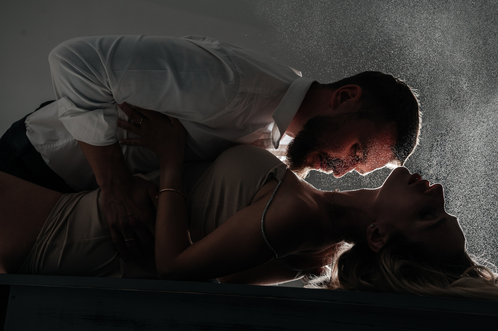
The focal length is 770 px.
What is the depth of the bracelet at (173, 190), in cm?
150.0
